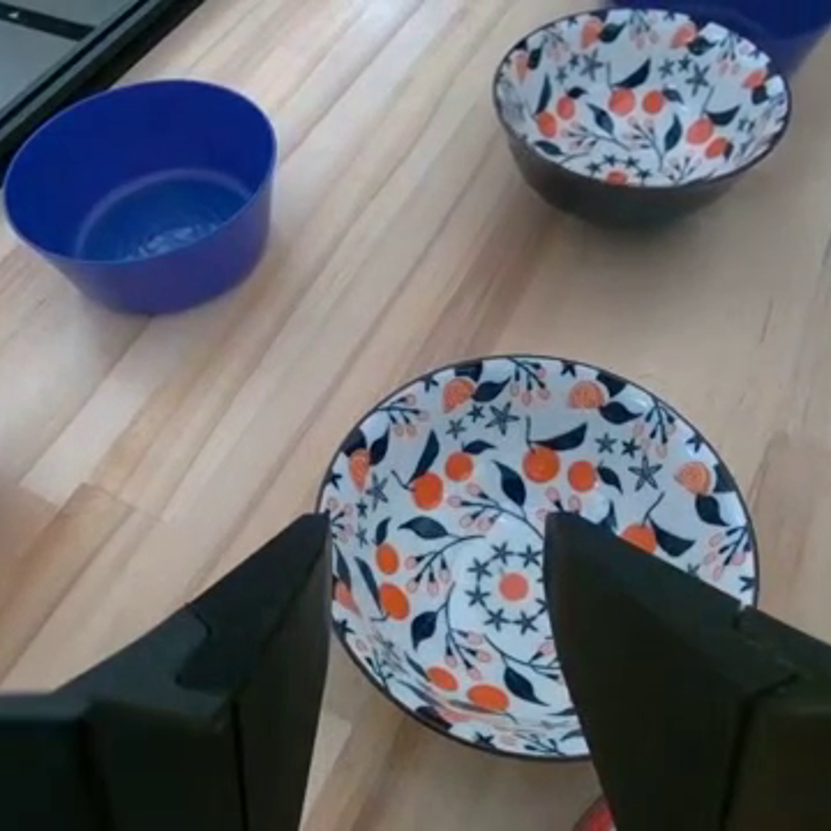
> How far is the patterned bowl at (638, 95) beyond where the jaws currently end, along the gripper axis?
about 28.9 cm
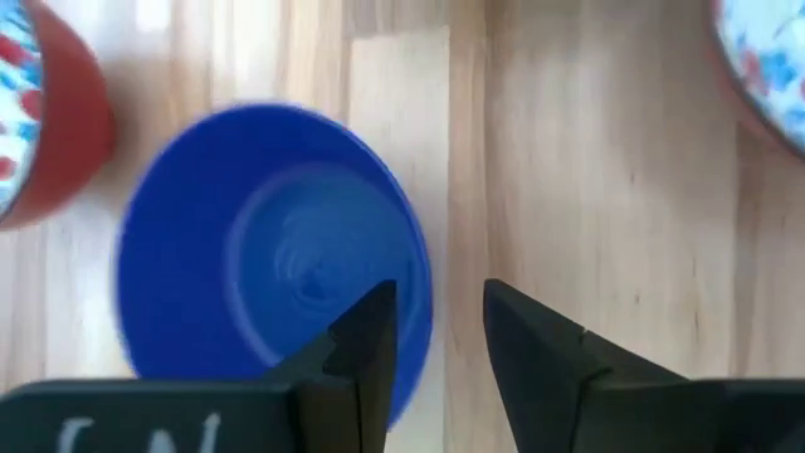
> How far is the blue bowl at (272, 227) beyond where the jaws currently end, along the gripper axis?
about 6.9 cm
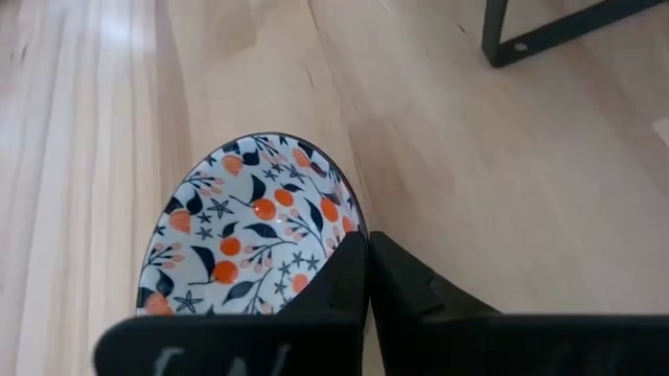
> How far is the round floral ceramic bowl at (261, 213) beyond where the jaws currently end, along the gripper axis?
about 4.8 cm
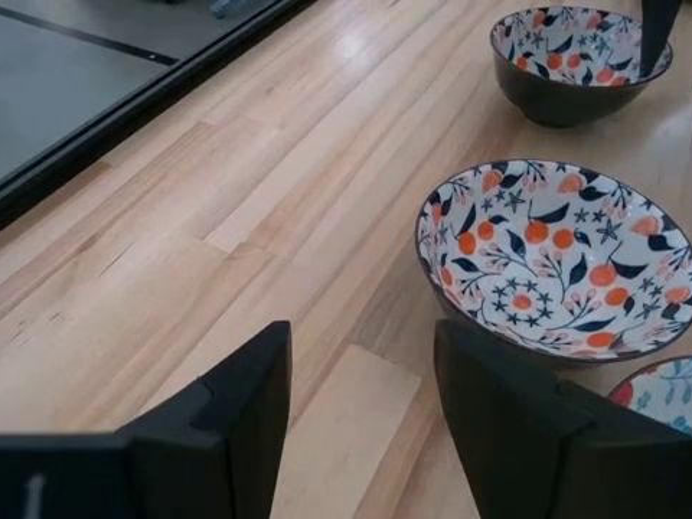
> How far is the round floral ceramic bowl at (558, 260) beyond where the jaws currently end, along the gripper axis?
about 14.4 cm
